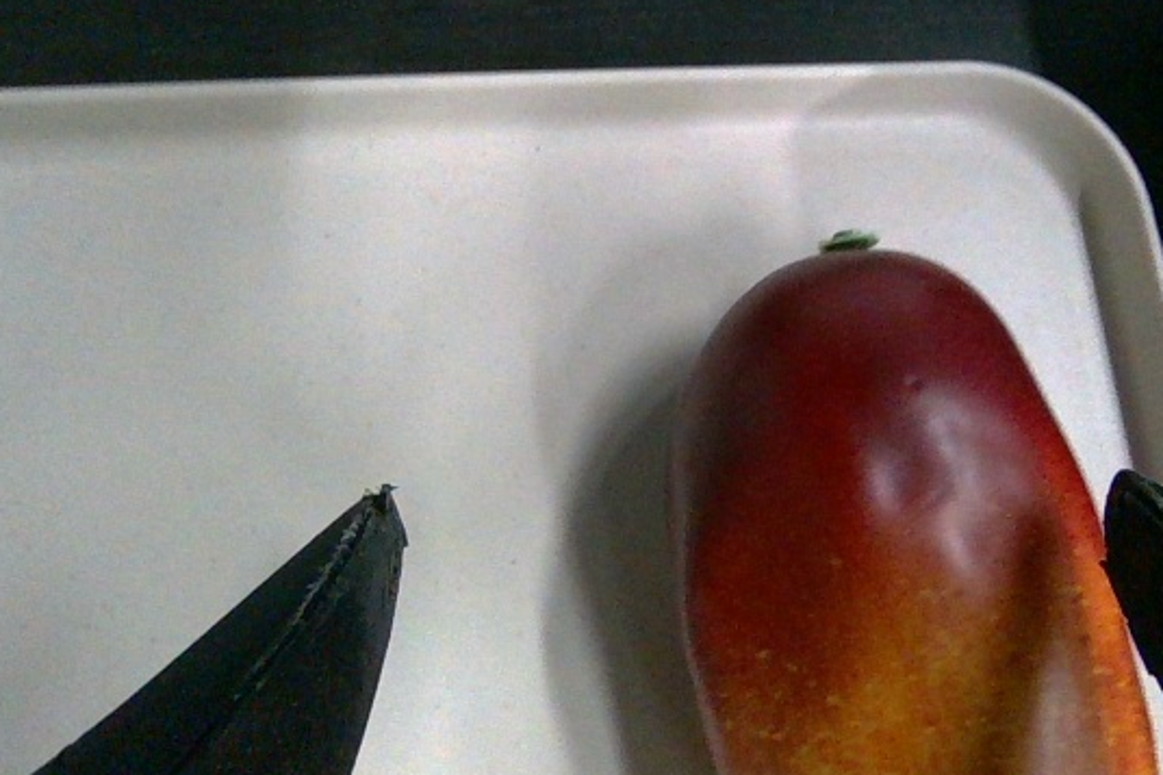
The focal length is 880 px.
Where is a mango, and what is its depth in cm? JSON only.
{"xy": [912, 548], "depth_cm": 10.3}
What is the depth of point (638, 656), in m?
0.149
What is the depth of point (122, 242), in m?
0.167
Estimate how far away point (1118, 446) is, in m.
0.164
